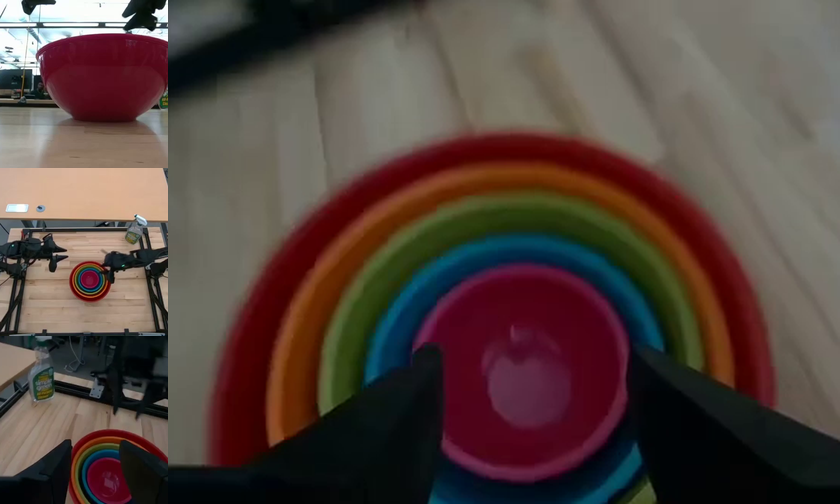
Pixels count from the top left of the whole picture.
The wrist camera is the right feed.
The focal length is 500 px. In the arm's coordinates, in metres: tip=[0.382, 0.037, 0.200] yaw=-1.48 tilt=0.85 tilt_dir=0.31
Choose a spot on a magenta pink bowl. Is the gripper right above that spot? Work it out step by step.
Magenta pink bowl: at (526, 371)
Spot straight below the gripper: (585, 448)
Error right in the image: about -0.031 m
Error up in the image: about 0.044 m
Image right, in the arm's axes = (cos(yaw), sin(yaw)) = (cos(-1.48), sin(-1.48)) = (0.091, -0.996)
Image up, in the arm's axes = (-sin(yaw), cos(yaw)) = (0.996, 0.091)
Move = error right * image right + error up * image up = -0.031 * (0.091, -0.996) + 0.044 * (0.996, 0.091) = (0.041, 0.035) m
New position = tip + move = (0.382, 0.037) + (0.041, 0.035) = (0.423, 0.072) m
Length of the move = sqrt(0.041^2 + 0.035^2) = 0.054 m
Lined up (within 0.02 m)? 0.054 >= 0.02, so no
